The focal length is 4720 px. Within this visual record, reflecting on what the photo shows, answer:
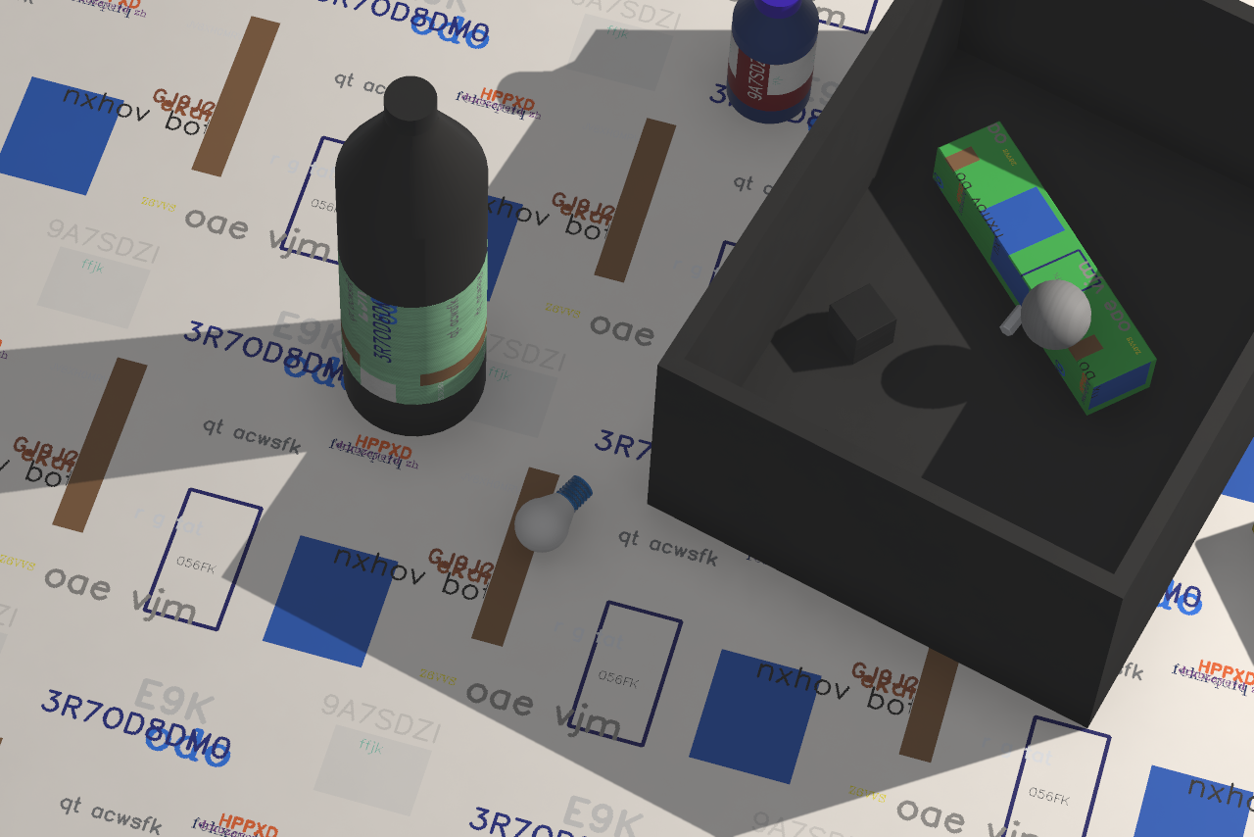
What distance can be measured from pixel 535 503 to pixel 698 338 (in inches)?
6.66

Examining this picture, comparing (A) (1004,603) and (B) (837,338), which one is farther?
(B) (837,338)

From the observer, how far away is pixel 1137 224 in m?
2.970

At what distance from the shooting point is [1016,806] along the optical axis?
2.775 meters

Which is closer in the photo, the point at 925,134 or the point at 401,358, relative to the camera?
the point at 401,358

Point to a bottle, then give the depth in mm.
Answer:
(412, 264), 2705 mm

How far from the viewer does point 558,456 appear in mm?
2880

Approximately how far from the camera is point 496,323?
2924 mm

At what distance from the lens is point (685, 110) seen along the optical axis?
300.5 centimetres

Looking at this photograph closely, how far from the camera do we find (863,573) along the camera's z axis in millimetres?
2792

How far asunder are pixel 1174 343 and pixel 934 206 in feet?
0.576

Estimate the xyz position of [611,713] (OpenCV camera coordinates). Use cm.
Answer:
(-0.9, 17.5, 279.7)

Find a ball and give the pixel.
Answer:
[1055, 315]

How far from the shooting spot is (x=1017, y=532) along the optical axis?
2672 mm

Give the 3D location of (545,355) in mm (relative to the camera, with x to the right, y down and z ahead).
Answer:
(-51, -39, 2914)

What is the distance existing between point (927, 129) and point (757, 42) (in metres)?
0.139

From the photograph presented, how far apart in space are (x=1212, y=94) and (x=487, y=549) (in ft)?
1.751

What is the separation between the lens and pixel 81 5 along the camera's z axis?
3029 mm
